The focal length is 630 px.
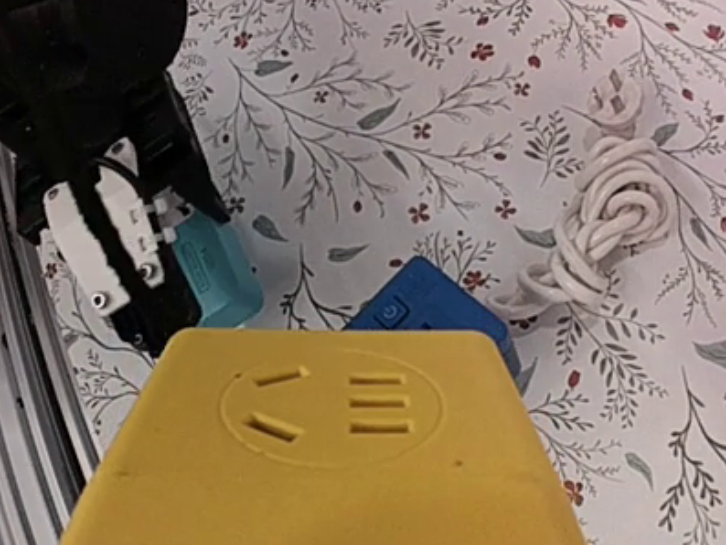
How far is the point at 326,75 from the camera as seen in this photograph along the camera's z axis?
0.46m

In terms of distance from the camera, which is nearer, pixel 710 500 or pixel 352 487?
pixel 352 487

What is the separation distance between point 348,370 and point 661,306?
0.29m

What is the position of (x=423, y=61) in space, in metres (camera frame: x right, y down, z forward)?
(0.046, -0.154, 0.440)

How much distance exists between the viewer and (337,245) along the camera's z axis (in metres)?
0.40

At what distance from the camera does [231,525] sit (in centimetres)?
6.3

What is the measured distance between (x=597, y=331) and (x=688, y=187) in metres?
0.11

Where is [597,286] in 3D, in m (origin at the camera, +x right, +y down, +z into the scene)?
(0.123, 0.008, 0.313)

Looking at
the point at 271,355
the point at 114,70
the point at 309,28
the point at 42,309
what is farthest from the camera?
the point at 309,28

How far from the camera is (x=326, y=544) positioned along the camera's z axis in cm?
6.2

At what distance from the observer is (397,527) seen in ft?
0.21

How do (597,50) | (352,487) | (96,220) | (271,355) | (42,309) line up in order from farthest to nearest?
(42,309) > (597,50) > (96,220) > (271,355) > (352,487)

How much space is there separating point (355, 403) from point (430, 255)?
297 mm

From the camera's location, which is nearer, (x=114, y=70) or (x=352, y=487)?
(x=352, y=487)

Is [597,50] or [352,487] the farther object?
[597,50]

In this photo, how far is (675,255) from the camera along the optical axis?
0.34m

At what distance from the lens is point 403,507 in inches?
2.67

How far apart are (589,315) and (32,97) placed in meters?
0.30

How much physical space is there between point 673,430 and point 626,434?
0.089ft

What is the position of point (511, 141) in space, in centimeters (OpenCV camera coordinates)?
(9.8, -8.4, 39.5)

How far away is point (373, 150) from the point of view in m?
0.42

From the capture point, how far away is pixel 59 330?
441mm

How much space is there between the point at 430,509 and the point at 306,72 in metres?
0.44
